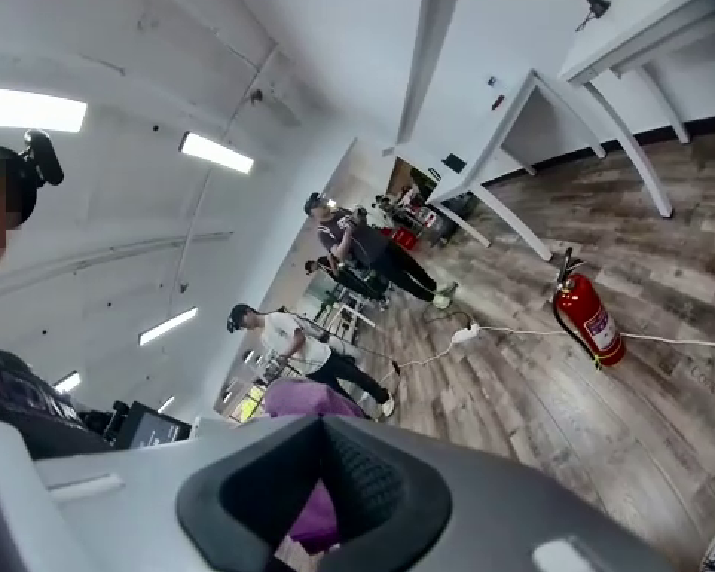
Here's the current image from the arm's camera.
Input: How far off is the cloth near 298,403 from whoever took this picture?
Output: Looks like 16 centimetres.
Input: Compare the point at 516,311 with the point at 290,155: which one is closer to the camera?
Output: Going with the point at 516,311.
Input: closer to camera: the point at 372,247 or the point at 254,225?
Output: The nearer one is the point at 372,247.
Input: Measure the cloth near 298,403 to the point at 262,266, straight line.
Output: That's roughly 412 centimetres.
Input: How far is the point at 500,303 from where the picture was taken?
Output: Its depth is about 144 centimetres.
Input: Give an estimate of the distance between the point at 516,311 and the point at 457,364.
Output: It's about 51 centimetres.
